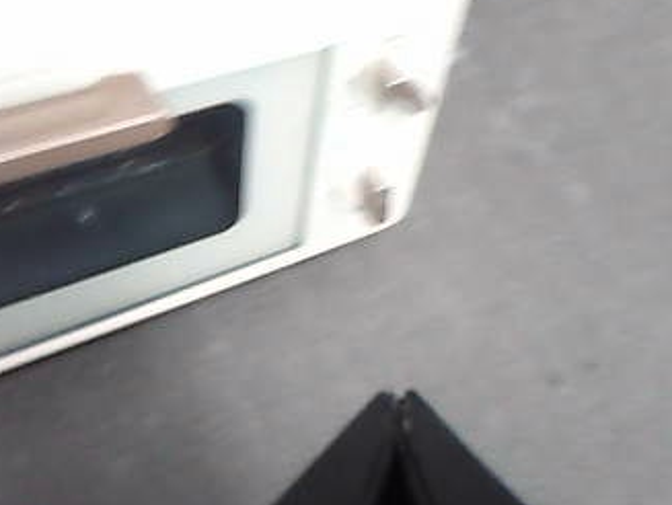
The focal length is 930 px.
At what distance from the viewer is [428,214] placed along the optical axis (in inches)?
22.28

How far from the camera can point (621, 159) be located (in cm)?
61.3

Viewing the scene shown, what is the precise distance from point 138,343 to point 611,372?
0.842 feet

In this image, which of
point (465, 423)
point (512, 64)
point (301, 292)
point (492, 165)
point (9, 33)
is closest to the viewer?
point (9, 33)

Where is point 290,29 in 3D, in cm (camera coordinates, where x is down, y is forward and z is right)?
(-8.6, 36.1, -1.7)

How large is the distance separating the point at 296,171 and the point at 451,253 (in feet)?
0.470

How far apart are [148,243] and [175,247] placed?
0.61 inches

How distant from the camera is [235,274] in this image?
488 millimetres

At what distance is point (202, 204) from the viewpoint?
0.434 meters

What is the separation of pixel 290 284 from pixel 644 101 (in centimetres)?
30.1

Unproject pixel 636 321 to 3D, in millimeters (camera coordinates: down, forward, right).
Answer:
(40, 536, 175)

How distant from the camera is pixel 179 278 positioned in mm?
469

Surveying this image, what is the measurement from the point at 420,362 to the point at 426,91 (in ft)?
0.516

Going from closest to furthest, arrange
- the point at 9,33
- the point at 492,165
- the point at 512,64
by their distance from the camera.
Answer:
the point at 9,33 → the point at 492,165 → the point at 512,64

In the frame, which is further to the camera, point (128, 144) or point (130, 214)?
point (130, 214)

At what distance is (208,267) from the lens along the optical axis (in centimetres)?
47.5

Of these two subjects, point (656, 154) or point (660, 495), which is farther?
point (656, 154)

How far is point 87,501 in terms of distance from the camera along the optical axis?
44.0 centimetres

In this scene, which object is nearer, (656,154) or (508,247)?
(508,247)

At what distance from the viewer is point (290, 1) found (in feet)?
1.164

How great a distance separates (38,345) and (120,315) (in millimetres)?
40

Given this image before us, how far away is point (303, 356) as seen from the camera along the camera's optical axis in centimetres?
49.8

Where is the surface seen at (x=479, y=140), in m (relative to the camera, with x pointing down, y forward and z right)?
(-0.074, 0.608, 0.095)
